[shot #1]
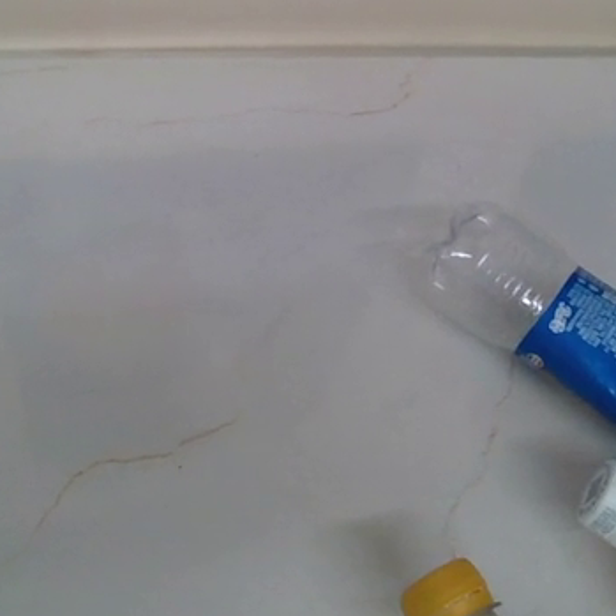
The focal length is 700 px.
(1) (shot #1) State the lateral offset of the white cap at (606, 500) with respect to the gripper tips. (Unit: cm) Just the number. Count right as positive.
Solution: 12.5
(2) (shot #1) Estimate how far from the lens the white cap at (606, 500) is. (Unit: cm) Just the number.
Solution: 26.5
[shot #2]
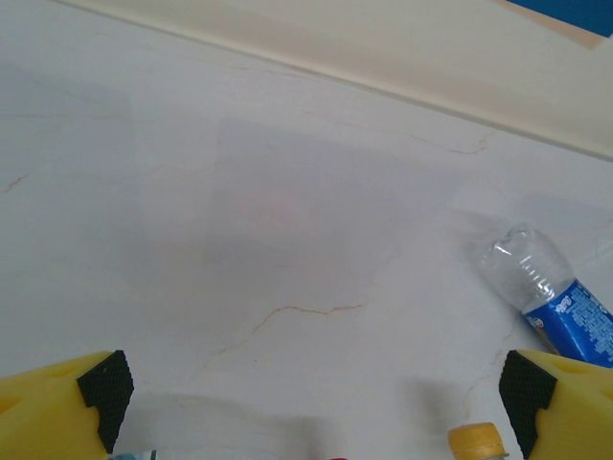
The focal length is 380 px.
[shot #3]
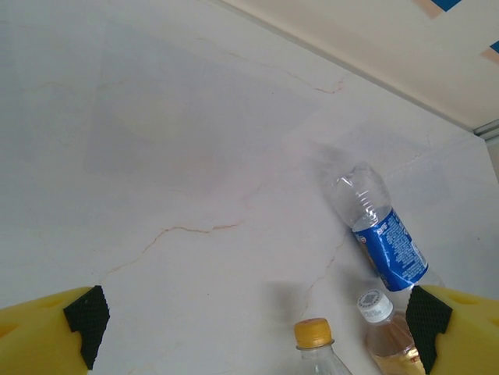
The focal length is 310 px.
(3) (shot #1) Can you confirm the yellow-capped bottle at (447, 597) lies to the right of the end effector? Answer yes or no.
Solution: Yes.
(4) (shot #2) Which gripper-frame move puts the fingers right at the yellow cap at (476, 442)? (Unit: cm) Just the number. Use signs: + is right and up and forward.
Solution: [9.6, -13.4, 7.3]
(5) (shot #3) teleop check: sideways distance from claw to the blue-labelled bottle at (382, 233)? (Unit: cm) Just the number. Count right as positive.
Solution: 13.6
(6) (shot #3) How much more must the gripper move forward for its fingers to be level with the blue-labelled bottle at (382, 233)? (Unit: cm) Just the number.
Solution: 19.9
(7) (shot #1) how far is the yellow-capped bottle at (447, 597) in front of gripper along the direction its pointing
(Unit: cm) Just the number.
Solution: 8.4
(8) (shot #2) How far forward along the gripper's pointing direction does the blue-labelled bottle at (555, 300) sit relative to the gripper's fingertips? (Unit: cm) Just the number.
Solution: 16.9
